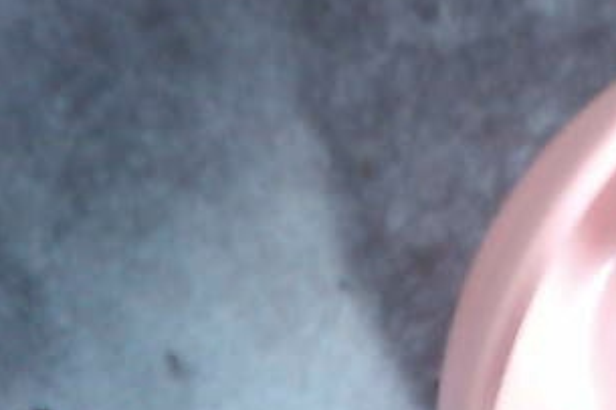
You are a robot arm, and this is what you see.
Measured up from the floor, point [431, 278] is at 0.000 meters.
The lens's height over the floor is 0.143 meters.
